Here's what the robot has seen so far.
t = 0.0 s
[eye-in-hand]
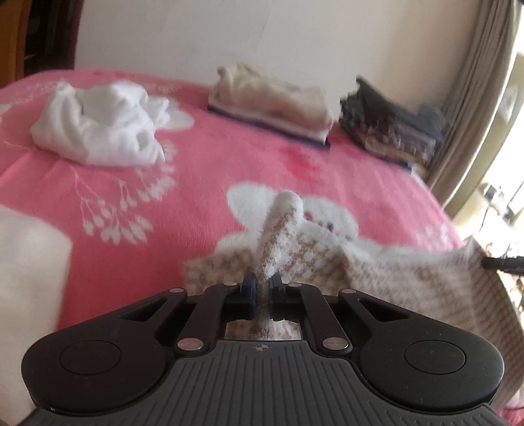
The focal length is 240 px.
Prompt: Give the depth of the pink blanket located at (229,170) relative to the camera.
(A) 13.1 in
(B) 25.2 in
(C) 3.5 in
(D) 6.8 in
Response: A

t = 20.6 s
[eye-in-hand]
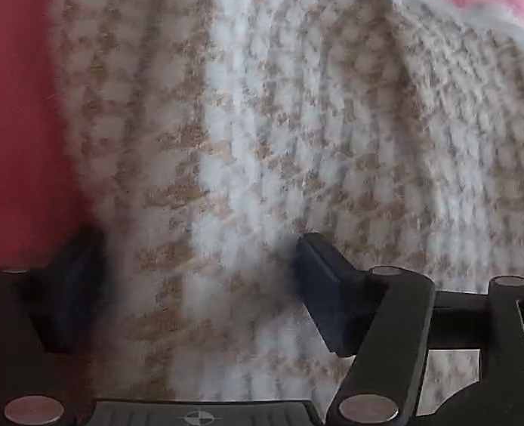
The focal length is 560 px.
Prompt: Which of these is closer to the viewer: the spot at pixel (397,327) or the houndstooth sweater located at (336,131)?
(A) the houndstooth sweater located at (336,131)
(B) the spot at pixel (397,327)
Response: B

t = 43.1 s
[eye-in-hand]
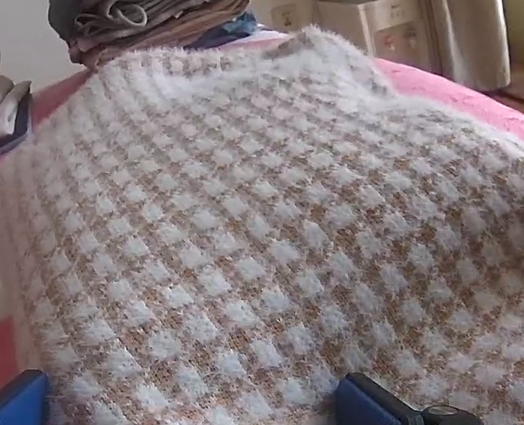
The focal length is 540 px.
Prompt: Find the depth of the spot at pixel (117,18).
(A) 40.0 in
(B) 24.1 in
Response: B

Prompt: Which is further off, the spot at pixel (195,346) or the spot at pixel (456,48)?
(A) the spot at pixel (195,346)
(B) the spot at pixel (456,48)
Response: B

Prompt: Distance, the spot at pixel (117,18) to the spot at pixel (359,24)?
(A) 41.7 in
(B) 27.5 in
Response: A

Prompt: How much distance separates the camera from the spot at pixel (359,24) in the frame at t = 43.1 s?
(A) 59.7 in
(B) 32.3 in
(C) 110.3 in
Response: A

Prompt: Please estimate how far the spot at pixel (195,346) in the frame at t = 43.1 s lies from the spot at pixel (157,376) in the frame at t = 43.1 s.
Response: 0.5 in

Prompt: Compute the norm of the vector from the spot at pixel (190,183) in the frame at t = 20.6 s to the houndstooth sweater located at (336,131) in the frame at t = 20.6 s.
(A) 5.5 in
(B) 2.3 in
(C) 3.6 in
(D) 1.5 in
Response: B

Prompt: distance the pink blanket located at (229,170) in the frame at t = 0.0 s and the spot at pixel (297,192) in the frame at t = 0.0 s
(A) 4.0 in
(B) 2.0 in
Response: A

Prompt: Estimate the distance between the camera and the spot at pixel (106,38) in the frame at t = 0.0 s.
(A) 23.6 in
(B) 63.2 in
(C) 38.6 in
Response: C

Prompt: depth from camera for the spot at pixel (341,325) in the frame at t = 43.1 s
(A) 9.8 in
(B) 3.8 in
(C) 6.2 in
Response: C

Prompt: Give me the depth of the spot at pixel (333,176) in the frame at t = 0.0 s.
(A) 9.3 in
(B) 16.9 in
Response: B

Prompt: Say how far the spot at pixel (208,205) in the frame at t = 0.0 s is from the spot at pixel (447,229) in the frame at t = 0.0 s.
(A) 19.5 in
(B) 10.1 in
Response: A

